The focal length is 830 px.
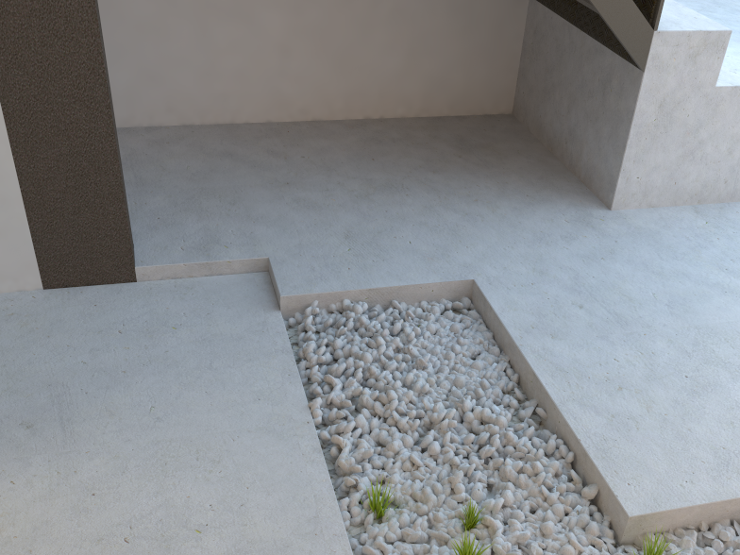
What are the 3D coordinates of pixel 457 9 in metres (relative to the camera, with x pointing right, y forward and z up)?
(0.42, 4.19, 1.27)

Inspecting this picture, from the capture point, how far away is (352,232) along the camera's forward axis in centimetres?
330

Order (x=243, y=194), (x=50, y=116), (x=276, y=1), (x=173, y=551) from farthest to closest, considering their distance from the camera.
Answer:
(x=276, y=1) > (x=243, y=194) > (x=50, y=116) > (x=173, y=551)

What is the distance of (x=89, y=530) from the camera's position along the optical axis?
202 centimetres

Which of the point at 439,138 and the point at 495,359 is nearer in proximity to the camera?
the point at 495,359

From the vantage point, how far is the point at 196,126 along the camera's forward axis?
415cm

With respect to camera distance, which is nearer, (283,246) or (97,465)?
(97,465)

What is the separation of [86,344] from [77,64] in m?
0.84

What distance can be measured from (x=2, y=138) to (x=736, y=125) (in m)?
2.79

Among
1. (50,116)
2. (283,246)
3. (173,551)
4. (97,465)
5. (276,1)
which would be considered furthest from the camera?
(276,1)

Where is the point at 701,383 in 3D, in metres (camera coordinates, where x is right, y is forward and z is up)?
(1.04, 2.55, -0.33)

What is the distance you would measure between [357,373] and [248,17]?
208cm

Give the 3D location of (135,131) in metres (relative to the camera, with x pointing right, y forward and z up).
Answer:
(-1.09, 4.05, 0.67)

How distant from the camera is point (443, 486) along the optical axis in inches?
87.2

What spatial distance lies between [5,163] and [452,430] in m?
1.62

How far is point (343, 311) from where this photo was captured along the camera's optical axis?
9.69ft

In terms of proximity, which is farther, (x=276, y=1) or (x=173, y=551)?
(x=276, y=1)

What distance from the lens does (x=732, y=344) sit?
108 inches

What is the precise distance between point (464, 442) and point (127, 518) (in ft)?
3.12

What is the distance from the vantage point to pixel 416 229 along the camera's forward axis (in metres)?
3.35

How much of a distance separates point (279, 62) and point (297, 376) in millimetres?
2014

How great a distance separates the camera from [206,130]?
162 inches

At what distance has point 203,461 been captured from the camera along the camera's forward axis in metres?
2.25
